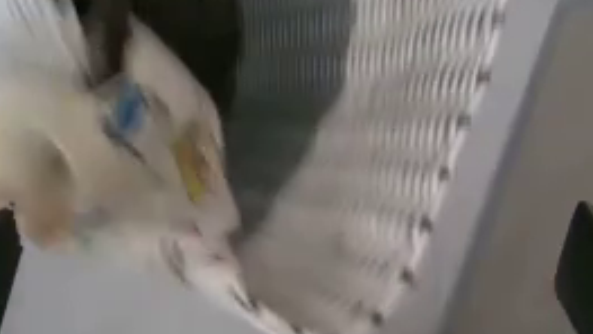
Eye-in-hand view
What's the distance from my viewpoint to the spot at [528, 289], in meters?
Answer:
Approx. 1.020 m
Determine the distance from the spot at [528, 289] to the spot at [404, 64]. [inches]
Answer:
Approx. 23.6 in
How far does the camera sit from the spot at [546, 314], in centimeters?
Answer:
Approx. 97.1 cm
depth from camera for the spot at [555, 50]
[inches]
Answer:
Approx. 47.5 in
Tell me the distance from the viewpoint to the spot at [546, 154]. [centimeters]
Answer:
Approx. 111.5 cm
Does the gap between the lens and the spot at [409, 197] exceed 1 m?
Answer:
No
